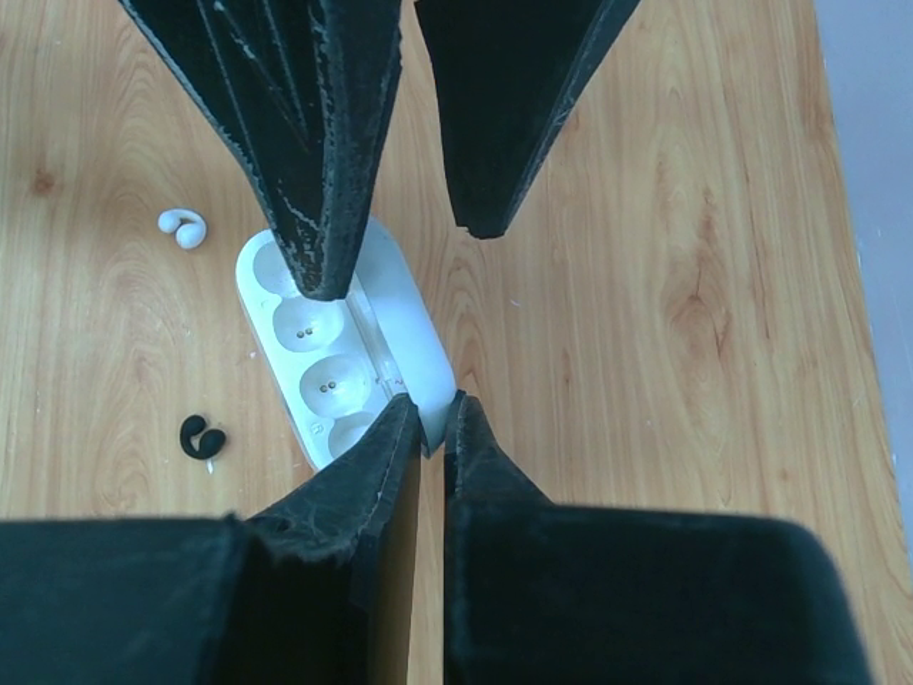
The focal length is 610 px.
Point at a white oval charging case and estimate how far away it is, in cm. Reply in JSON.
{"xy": [353, 350], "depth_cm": 14.7}
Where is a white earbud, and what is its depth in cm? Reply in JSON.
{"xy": [181, 221], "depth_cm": 37.8}
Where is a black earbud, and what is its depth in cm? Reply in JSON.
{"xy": [193, 427], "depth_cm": 35.8}
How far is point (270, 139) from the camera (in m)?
0.107
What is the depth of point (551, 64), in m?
0.115
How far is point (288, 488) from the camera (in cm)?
36.9
